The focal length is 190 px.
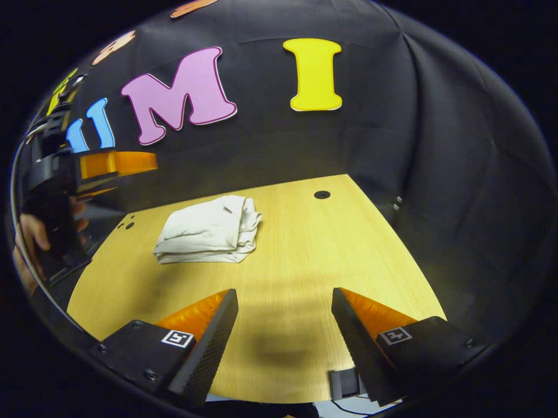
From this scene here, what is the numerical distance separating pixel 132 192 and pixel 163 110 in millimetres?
484

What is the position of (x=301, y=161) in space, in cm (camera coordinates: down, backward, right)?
(-19.0, -63.5, 8.1)

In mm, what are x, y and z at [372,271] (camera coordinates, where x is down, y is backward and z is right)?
(145, -324, 189)

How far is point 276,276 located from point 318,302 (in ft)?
0.37

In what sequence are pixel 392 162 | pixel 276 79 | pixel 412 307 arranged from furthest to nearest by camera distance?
pixel 392 162
pixel 276 79
pixel 412 307

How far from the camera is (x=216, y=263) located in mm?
426

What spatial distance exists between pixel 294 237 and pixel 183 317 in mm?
387

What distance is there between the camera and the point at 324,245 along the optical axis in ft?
1.38

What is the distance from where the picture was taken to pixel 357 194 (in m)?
0.57

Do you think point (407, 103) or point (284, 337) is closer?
point (284, 337)

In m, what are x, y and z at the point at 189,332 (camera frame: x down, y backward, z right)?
(0.078, -0.073, -0.051)

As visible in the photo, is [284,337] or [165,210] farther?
[165,210]

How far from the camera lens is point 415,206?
57.1 centimetres

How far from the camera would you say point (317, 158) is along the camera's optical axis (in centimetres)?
62.8

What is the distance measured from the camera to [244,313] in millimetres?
297

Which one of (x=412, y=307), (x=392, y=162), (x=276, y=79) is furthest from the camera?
(x=392, y=162)

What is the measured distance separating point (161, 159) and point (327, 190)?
0.61 m

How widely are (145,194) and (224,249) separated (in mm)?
563

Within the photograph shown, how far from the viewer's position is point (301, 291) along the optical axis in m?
0.32

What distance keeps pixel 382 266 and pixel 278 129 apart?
511 mm

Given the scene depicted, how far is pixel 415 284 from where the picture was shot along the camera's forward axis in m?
0.26

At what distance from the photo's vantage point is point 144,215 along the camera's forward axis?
28.41 inches

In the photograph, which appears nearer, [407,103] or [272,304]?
[272,304]
